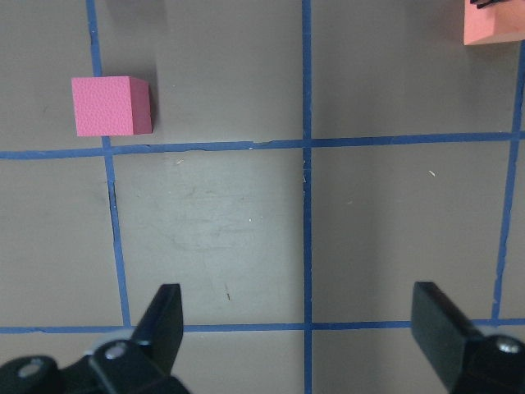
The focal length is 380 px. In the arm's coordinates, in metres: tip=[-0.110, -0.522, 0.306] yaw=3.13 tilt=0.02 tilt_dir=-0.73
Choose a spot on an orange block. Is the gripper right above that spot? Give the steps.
Orange block: pixel (498, 22)
Where the gripper would land: (287, 177)
Gap right in the picture: about 0.200 m
Gap up in the picture: about 0.156 m
Picture right, in the arm's axes = (cos(yaw), sin(yaw)) = (cos(3.13), sin(3.13)) = (-1.000, 0.012)
Picture up, in the arm's axes = (-sin(yaw), cos(yaw)) = (-0.012, -1.000)
Move = gap right * picture right + gap up * picture up = 0.200 * (-1.000, 0.012) + 0.156 * (-0.012, -1.000) = (-0.202, -0.154) m
New position = tip + move = (-0.110, -0.522) + (-0.202, -0.154) = (-0.312, -0.676) m
Distance to move = sqrt((-0.202)^2 + (-0.154)^2) = 0.254 m
Lined up (within 0.02 m)? 0.254 >= 0.02, so no
